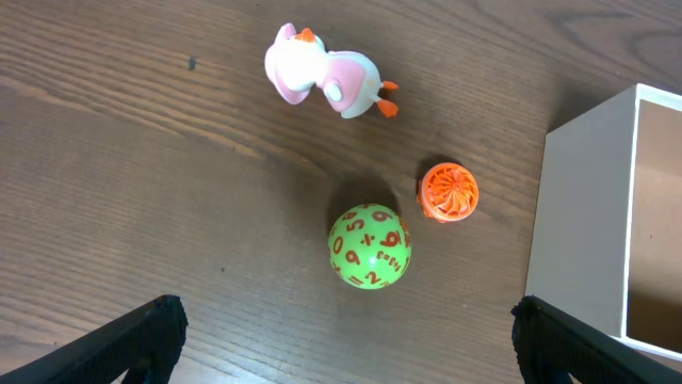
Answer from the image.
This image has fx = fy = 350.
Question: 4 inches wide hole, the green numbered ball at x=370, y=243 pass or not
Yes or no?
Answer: Yes

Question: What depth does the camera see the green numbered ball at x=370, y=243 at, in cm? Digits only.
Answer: 24.5

